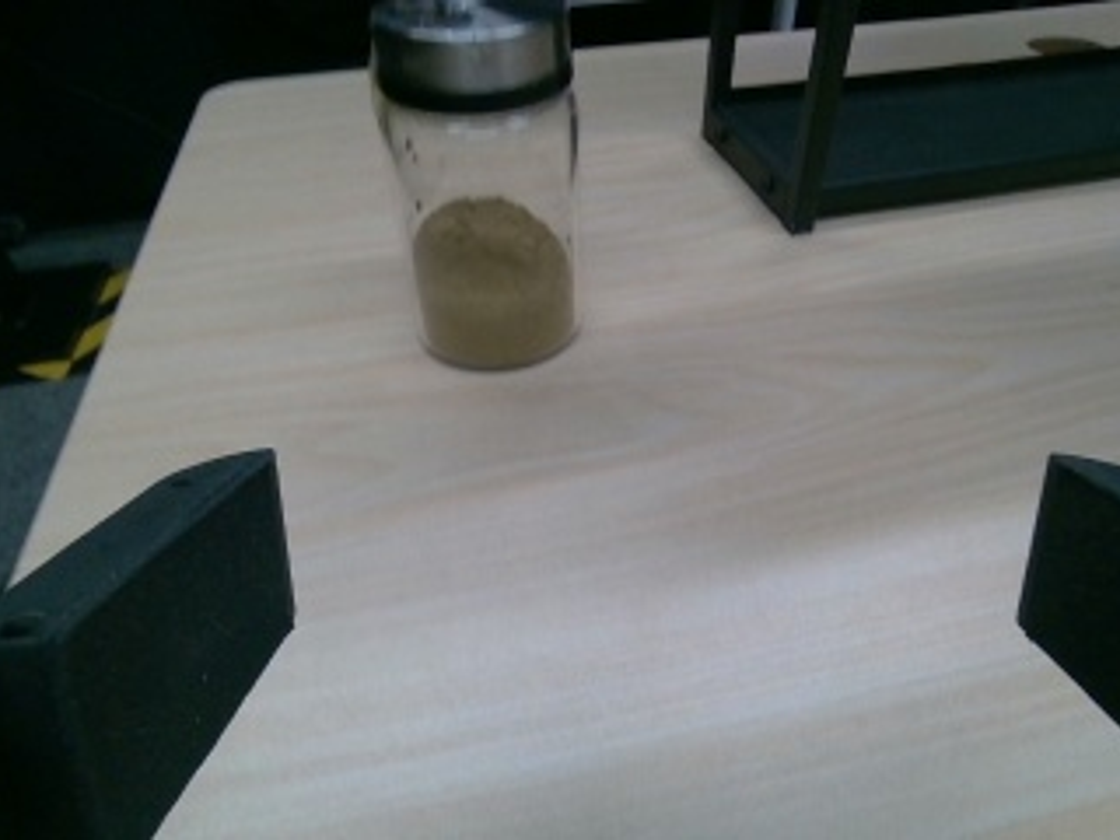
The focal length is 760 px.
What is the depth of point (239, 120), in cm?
48.3
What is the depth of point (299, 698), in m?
0.192
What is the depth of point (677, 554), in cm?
22.2
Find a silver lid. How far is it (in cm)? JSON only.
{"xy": [470, 50], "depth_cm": 23.2}
